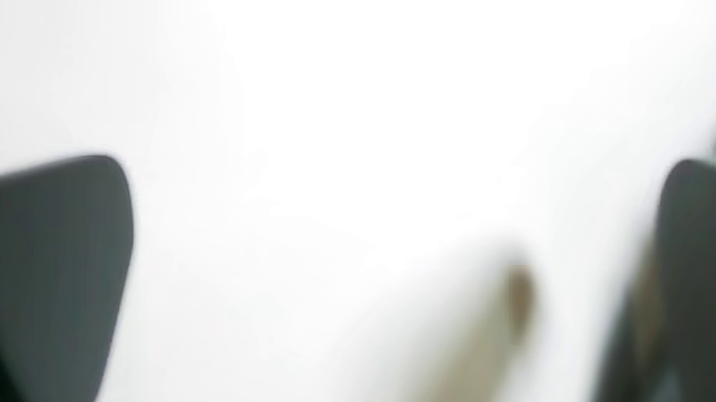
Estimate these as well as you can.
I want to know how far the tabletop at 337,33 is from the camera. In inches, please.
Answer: 4.7
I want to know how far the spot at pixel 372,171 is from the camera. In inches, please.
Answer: 4.9
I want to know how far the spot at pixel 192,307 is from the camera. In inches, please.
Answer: 4.7
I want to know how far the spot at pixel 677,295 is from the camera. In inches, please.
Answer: 3.4
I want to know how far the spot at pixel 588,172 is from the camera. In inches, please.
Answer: 5.2
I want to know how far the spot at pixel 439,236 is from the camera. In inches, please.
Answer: 5.0
